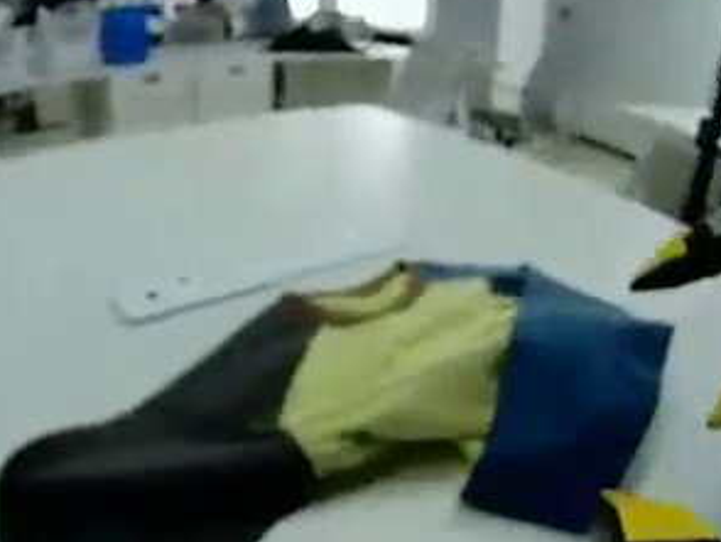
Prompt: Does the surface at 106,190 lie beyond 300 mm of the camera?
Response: Yes

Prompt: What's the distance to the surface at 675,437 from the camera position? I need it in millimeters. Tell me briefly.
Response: The surface at 675,437 is at a depth of 301 mm.

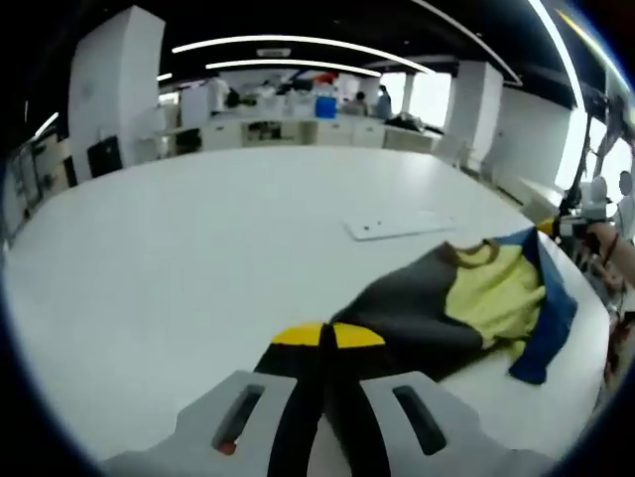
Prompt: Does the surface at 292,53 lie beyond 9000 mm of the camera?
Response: No

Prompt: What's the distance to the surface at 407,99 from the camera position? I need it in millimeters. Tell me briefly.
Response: The surface at 407,99 is at a depth of 4733 mm.

